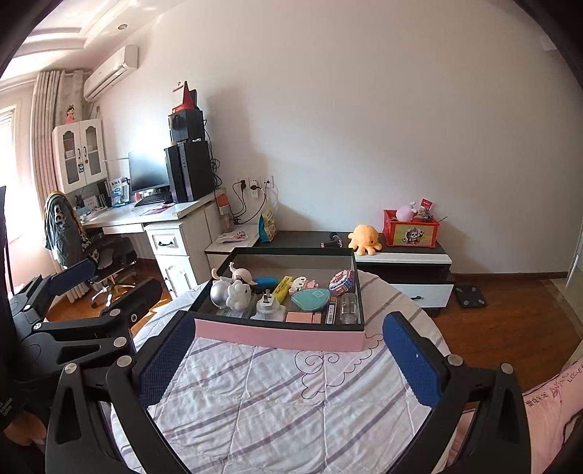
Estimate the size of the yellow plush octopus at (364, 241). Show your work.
Actual span ≈ 15.4 cm
Edges: (364, 224), (364, 252)
Span in pixels = 252 - 224 = 28 px
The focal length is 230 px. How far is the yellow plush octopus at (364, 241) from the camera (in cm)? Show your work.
Distance = focal length × actual span / span in pixels = 230 × 15.4 / 28 = 126.5 cm
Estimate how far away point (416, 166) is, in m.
1.192
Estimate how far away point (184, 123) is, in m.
1.103
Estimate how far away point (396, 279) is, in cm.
113.8
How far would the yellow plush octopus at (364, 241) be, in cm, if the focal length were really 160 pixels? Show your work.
Distance = focal length × actual span / span in pixels = 160 × 15.4 / 28 = 88.0 cm
